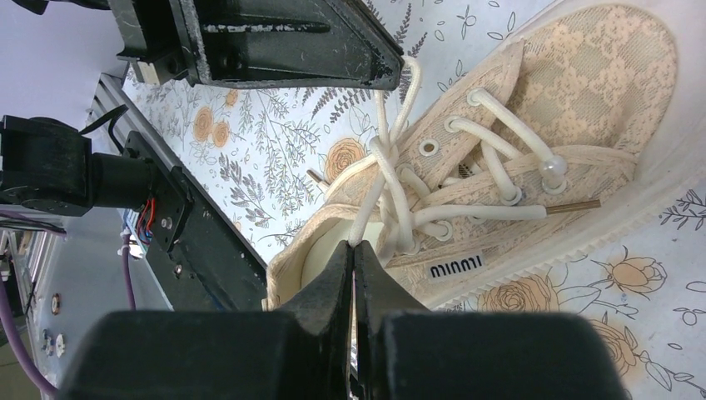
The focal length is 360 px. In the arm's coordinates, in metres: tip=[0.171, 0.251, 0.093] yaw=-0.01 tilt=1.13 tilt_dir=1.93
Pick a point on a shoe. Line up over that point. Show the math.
Shoe: pixel (567, 125)
Where the gripper would land: (444, 248)
Error right in the picture ≈ 0.074 m
Error up in the picture ≈ 0.053 m
Picture right, in the arm's axes = (cos(yaw), sin(yaw)) = (cos(-0.01), sin(-0.01)) = (1.000, -0.010)
Picture up, in the arm's axes = (-sin(yaw), cos(yaw)) = (0.010, 1.000)
Move = error right × picture right + error up × picture up = 0.074 × (1.000, -0.010) + 0.053 × (0.010, 1.000) = (0.075, 0.052) m
Goal = tip + move = (0.171, 0.251) + (0.075, 0.052) = (0.246, 0.303) m
Distance to move = √(0.075² + 0.052²) = 0.091 m
Lined up to begin with (within 0.02 m)? 0.091 ≥ 0.02, so no
